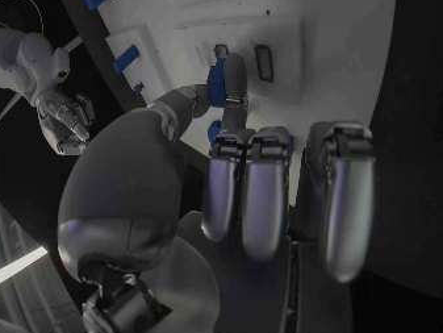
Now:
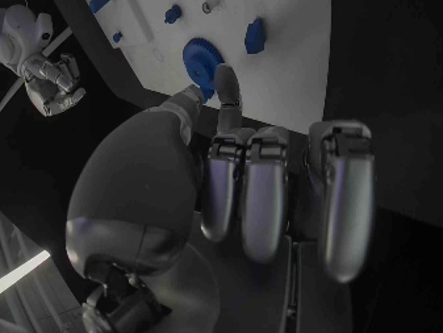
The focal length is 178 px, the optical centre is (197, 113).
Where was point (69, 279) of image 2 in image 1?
[65, 279]
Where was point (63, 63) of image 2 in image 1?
[79, 106]
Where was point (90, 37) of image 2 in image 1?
[106, 64]
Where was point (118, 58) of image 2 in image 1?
[136, 95]
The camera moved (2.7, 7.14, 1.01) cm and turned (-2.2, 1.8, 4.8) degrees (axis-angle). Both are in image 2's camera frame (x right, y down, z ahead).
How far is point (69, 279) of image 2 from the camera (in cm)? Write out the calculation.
Same point in image 1: (65, 279)
Lens distortion: too large to triangulate
Depth ≈ 87.2 cm
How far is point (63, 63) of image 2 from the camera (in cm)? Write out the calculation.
Same point in image 1: (79, 106)
Lens distortion: too large to triangulate
Depth ≈ 29.8 cm
